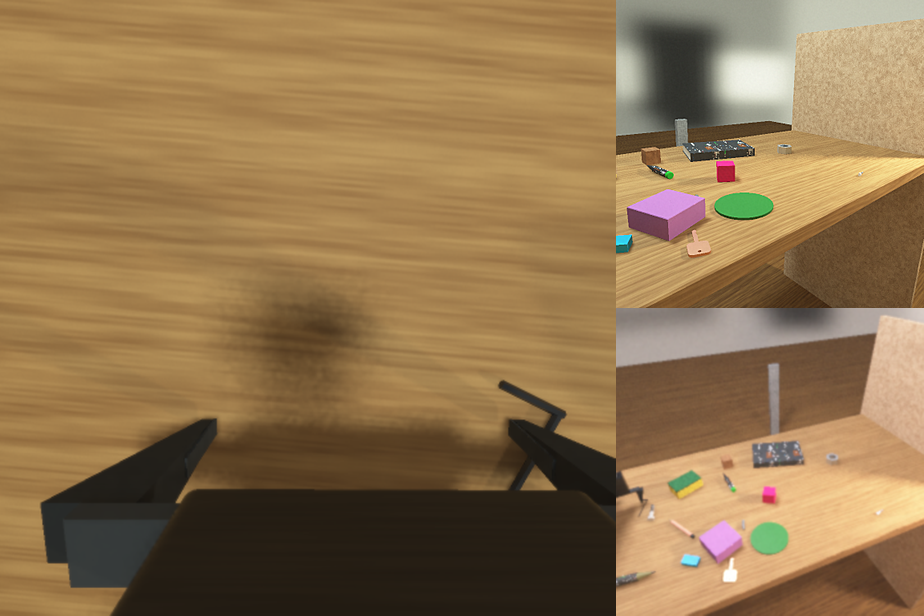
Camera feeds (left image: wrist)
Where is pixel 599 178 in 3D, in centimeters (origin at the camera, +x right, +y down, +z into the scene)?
(9.9, -4.4, 11.7)

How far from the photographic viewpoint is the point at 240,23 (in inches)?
4.77

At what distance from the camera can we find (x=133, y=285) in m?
0.132

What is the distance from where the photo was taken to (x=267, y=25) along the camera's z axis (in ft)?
0.396

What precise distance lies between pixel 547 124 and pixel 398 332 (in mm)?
85

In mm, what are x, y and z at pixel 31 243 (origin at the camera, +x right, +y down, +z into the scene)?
(-96, -23, 134)

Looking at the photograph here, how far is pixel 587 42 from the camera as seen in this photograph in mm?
113

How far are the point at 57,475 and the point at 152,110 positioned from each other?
13.6 cm

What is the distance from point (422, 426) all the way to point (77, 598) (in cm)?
14.7

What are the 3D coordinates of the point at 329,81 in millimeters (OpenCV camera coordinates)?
(8, -75, 121)

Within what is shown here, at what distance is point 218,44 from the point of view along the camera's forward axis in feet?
0.401

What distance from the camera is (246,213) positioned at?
12.7cm

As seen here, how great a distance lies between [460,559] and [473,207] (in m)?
0.105

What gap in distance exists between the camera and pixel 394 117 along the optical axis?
12.0 centimetres

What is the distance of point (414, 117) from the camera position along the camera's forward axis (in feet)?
0.392

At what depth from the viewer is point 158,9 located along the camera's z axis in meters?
0.123

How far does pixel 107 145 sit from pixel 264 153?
5.4 cm
